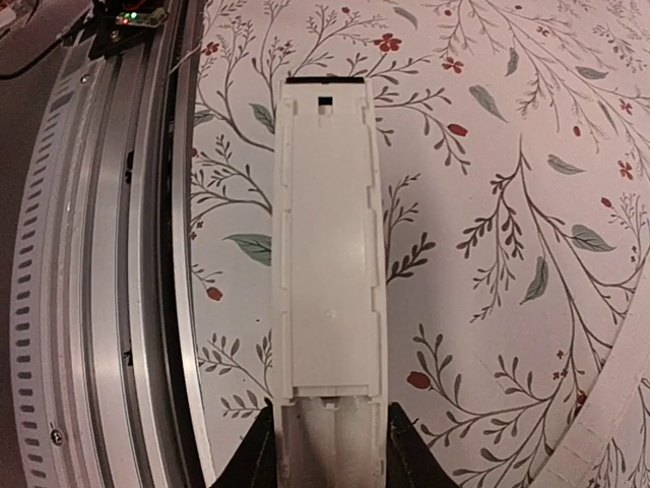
> Could you check if the tabletop at pixel x=488, y=153 is closer to the camera than 30 cm? Yes or no?
Yes.
> What depth would a depth sensor at the camera report for the remote control at pixel x=330, y=234, in centimetres?
~8.5 cm.
> how far the remote control at pixel x=330, y=234 from the tabletop at pixel x=488, y=153
In centimetres, please.
~13.1 cm.
> What's the length of the vector from point x=44, y=191 to point x=447, y=394, in centimetres?
~28.9 cm.
> Find the depth of point x=44, y=191. In centimetres, please.
~19.6 cm.
> What is the distance between the camera and point x=238, y=379, in centimetres?
~14.8 cm.
